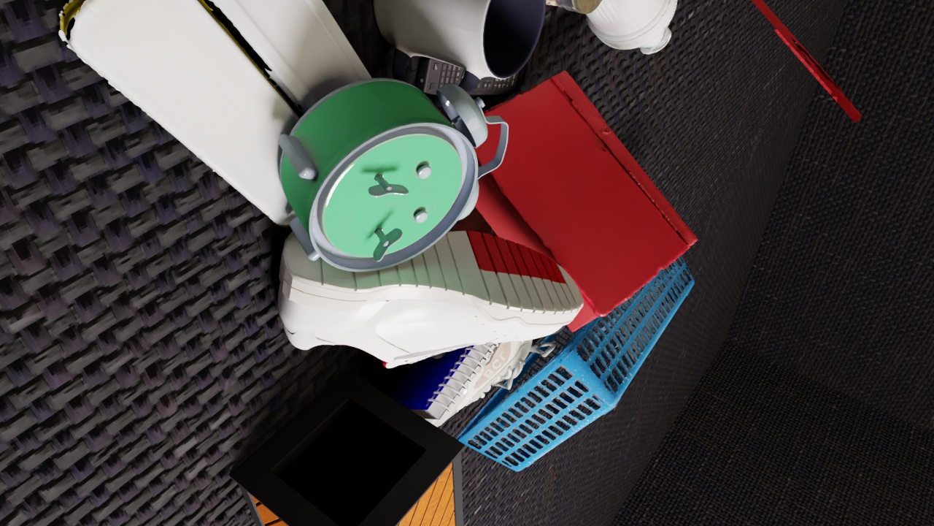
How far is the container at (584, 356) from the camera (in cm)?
89.0
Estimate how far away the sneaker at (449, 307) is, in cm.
53.6
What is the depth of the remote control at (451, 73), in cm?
59.6
